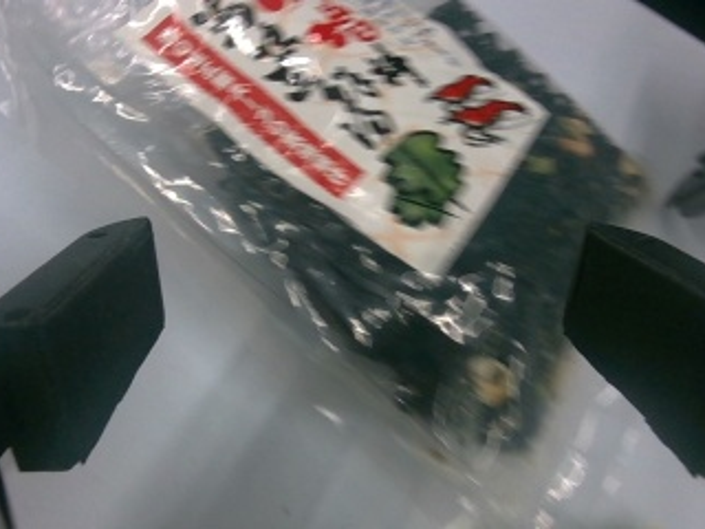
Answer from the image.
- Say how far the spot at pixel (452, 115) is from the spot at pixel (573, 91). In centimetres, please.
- 11.5 centimetres
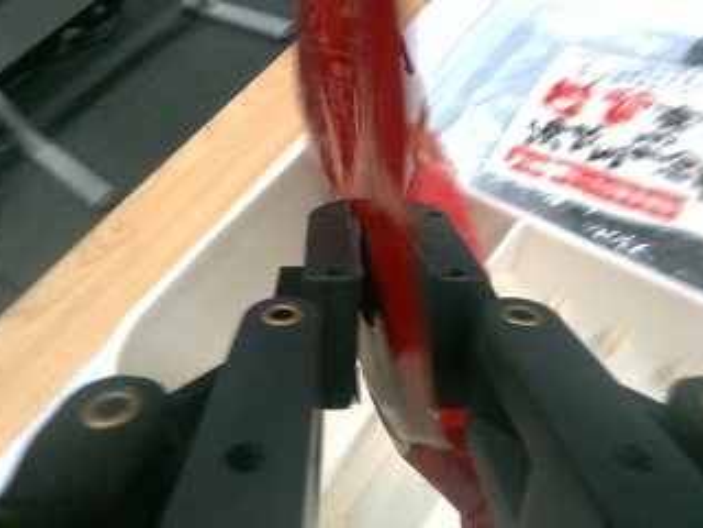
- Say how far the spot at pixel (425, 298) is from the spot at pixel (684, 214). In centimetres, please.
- 17.8 centimetres
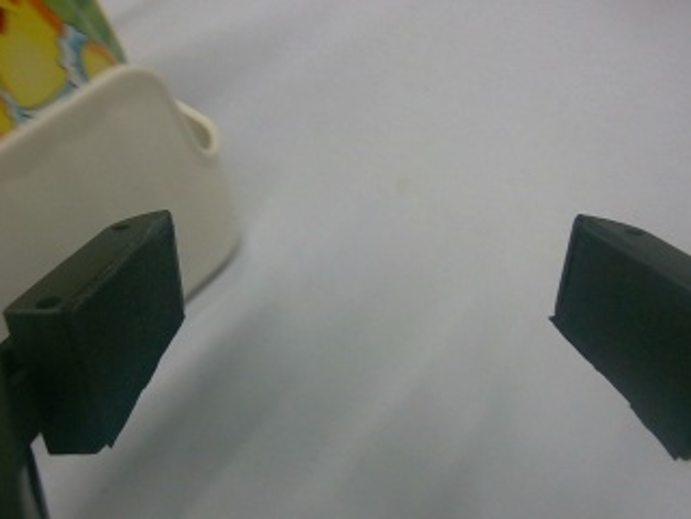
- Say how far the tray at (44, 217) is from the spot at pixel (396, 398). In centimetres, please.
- 11.0 centimetres
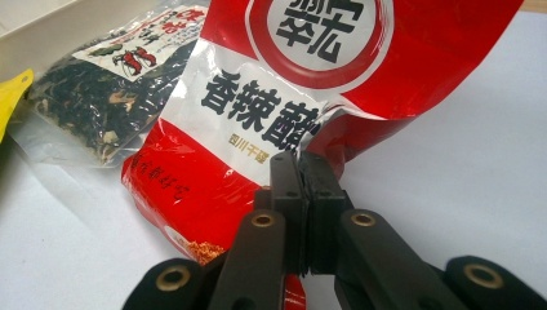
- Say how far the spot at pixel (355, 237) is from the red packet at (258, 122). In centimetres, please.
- 8.8 centimetres
